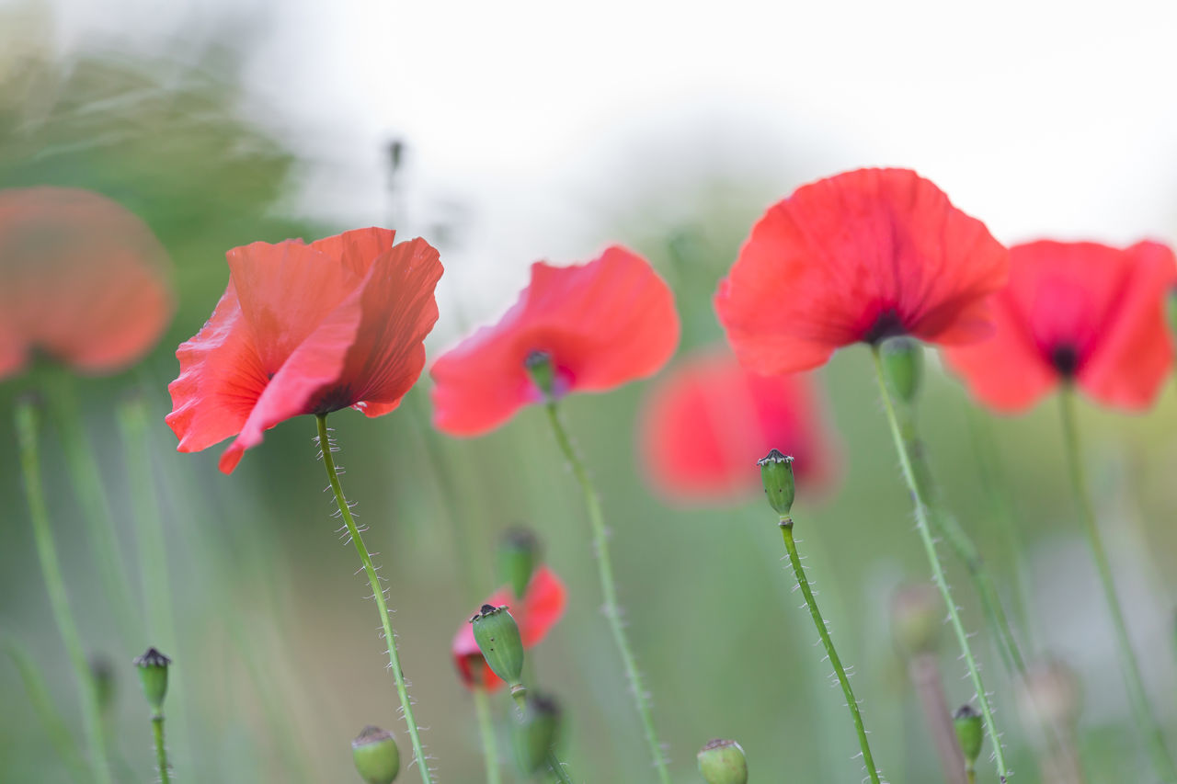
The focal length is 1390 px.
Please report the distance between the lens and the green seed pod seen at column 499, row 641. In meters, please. It's roughly 0.296 m from the lens.
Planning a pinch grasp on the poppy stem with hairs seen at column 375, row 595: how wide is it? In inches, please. I'd say 0.1 in.
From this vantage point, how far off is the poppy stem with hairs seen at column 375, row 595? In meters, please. I'd estimate 0.304 m.
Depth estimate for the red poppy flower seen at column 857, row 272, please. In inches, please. The red poppy flower seen at column 857, row 272 sits about 13.1 in away.
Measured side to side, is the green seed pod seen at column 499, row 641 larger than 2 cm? no
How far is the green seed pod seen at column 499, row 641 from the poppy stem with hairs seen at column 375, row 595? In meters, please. roughly 0.030 m
